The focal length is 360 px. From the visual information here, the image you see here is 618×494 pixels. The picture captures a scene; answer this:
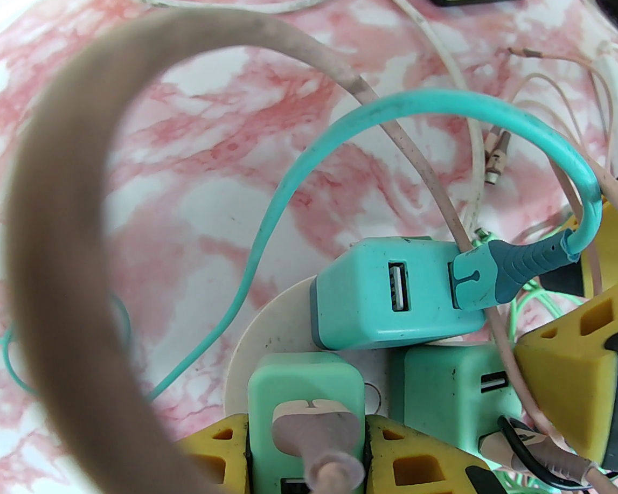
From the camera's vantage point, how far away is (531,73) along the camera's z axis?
21.4 cm

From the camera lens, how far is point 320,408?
67 millimetres

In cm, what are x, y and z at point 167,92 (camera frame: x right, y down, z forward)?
(-7.8, -8.6, 17.7)

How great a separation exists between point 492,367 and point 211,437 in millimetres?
76

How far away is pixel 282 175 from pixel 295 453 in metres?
0.137

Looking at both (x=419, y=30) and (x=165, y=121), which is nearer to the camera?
(x=165, y=121)

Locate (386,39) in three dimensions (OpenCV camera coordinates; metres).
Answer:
(0.049, -0.132, 0.199)

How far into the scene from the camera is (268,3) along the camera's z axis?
19.5 cm

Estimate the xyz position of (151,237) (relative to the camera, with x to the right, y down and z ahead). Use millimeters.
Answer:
(-76, -5, 164)

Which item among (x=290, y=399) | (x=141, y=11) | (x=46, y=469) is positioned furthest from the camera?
(x=141, y=11)

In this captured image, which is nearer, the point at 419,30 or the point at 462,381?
the point at 462,381

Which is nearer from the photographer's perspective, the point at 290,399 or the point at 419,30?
the point at 290,399

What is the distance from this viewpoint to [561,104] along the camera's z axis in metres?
0.213

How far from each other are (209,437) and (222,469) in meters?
0.011

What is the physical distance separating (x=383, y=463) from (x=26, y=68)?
0.980ft

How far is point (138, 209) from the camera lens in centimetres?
16.5

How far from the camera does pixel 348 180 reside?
180mm

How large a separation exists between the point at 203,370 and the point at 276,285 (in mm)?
53

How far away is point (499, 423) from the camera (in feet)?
0.275

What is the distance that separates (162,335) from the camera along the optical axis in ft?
0.516

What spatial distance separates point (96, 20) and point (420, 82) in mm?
227

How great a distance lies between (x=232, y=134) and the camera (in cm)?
17.7

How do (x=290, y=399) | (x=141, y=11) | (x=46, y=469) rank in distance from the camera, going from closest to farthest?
1. (x=290, y=399)
2. (x=46, y=469)
3. (x=141, y=11)
